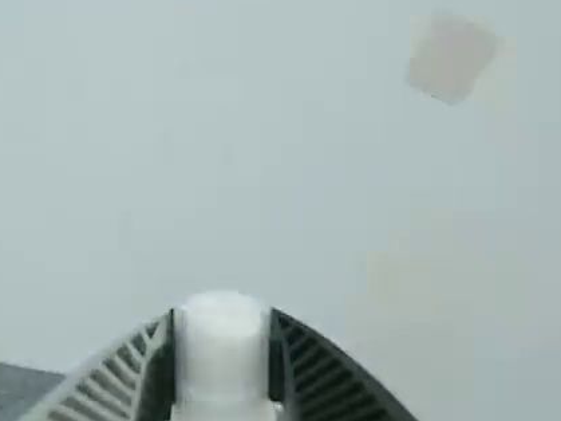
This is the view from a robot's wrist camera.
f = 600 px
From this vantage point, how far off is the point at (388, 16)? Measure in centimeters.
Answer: 45.3 cm from the camera.
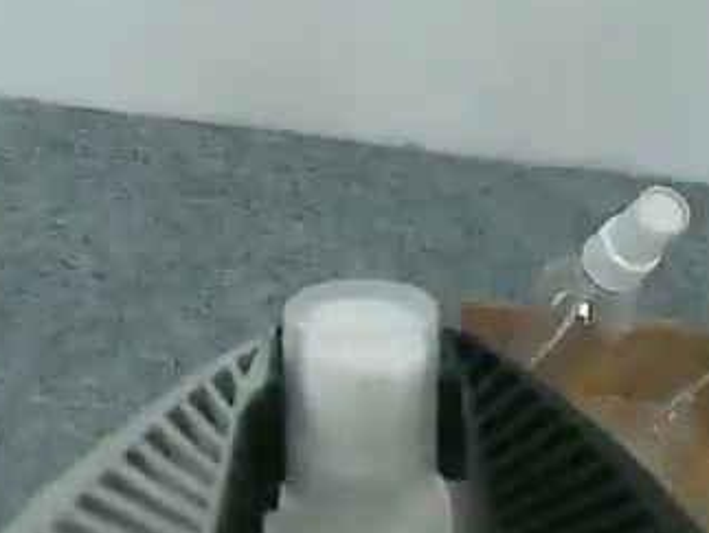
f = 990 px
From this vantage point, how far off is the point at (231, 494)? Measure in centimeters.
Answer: 9.7 cm from the camera.
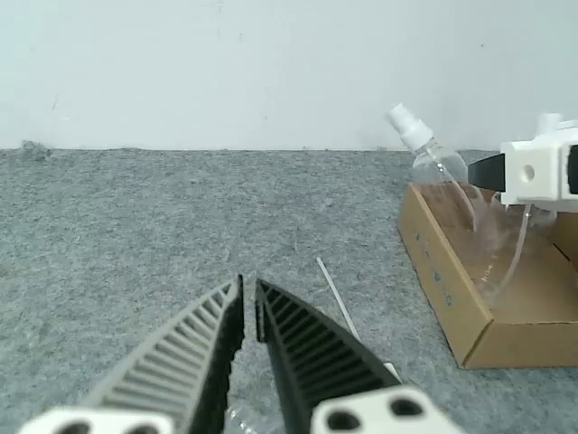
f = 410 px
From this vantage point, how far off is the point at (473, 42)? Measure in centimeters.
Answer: 45.6 cm from the camera.
